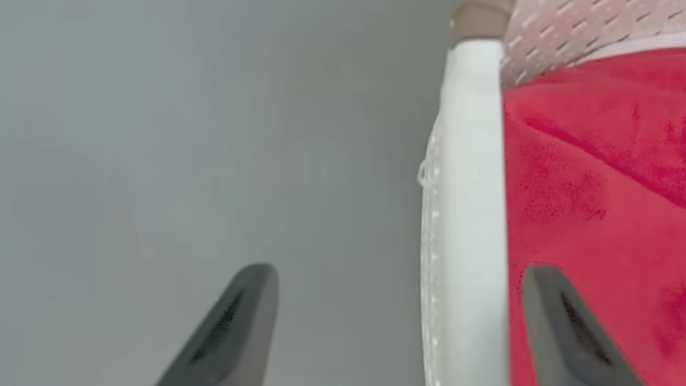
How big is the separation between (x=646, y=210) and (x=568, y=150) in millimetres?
28

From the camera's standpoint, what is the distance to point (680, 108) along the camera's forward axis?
17.3cm

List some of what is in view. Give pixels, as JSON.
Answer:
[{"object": "white loop handle", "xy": [475, 322]}]

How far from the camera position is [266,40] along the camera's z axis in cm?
25.3

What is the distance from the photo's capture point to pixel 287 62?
0.253 meters

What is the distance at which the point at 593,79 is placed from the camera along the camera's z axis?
189mm

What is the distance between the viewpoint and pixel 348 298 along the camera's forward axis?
242mm

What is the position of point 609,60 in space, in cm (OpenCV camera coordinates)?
(8.9, -4.4, 20.3)

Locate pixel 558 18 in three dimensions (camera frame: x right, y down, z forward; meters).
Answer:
(0.067, -0.054, 0.191)

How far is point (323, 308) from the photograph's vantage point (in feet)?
0.792

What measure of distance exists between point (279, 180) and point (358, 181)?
0.032 m

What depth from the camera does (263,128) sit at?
0.251 m

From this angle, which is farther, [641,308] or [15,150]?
[15,150]

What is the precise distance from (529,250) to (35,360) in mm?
192

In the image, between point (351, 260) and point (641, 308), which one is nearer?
point (641, 308)

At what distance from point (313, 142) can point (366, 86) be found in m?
0.031

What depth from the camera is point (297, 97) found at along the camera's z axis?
252mm
